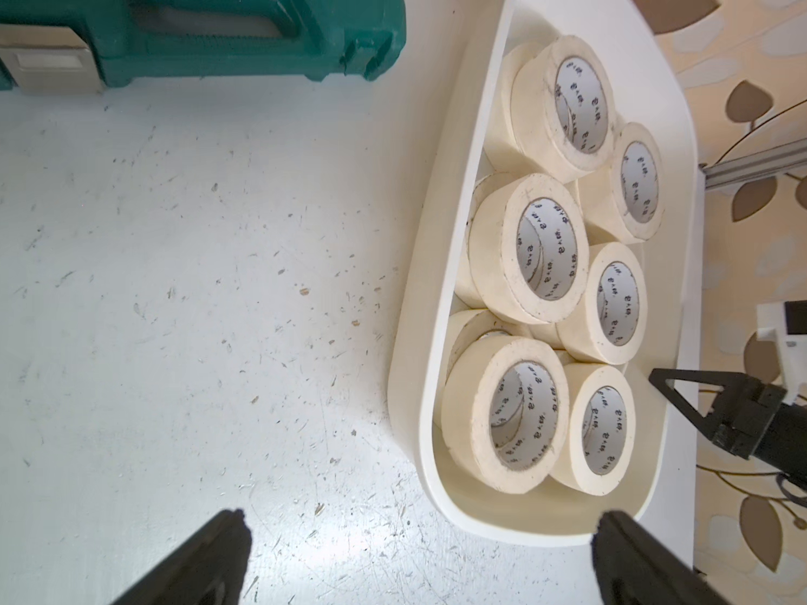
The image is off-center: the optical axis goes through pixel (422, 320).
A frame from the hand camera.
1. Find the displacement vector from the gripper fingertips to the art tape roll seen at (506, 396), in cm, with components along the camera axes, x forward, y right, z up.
(19.9, 6.8, -0.5)
